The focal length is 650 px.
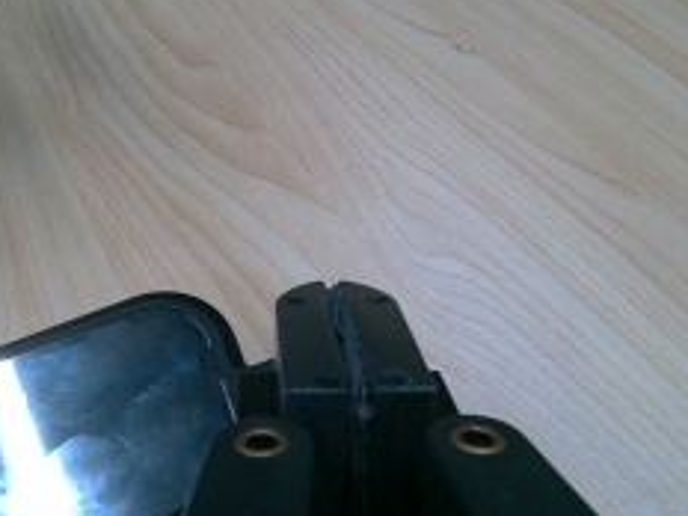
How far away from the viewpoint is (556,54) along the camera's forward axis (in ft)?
0.971

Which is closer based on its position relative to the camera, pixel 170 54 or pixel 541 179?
pixel 541 179

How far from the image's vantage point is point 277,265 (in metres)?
0.239

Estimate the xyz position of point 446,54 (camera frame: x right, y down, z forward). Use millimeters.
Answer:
(45, -91, 301)

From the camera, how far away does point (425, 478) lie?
0.071 meters

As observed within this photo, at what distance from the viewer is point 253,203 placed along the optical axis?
25.7 centimetres

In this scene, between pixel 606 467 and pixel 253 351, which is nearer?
pixel 606 467

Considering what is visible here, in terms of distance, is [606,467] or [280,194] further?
[280,194]

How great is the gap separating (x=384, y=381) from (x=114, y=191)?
0.214 meters

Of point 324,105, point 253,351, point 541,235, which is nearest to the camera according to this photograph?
point 253,351

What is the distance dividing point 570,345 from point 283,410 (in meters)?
0.160

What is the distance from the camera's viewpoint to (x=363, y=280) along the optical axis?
23.4 cm

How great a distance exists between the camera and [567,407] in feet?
0.669

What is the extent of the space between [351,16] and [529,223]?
145 mm

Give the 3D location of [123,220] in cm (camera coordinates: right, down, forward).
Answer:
(-9.0, -1.5, 25.5)

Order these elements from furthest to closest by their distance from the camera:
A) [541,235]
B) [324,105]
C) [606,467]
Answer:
[324,105], [541,235], [606,467]

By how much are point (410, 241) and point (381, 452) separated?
16.8 centimetres

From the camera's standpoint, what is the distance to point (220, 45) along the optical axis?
1.032 ft

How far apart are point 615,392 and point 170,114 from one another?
0.211 m

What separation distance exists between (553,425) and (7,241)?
0.215 metres

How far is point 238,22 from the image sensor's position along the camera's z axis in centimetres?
32.4

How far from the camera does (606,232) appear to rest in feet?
0.790

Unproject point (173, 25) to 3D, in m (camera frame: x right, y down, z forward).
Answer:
(-0.087, -0.118, 0.326)
